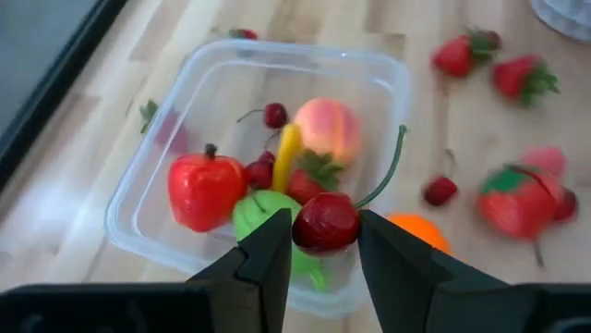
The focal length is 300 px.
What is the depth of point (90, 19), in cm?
36.9
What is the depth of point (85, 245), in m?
0.260
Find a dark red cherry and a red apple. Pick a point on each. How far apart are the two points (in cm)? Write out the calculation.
Dark red cherry: pixel (322, 220), depth ≈ 10.0 cm
Red apple: pixel (199, 189), depth ≈ 20.4 cm
Gap in the image plane ≈ 7.5 cm
Depth gap = 20.4 − 10.0 = 10.4 cm
Distance = √(gap in the image plane² + depth gap²) = √(7.5² + 10.4²) = 12.8 cm
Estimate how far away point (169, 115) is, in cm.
22.2
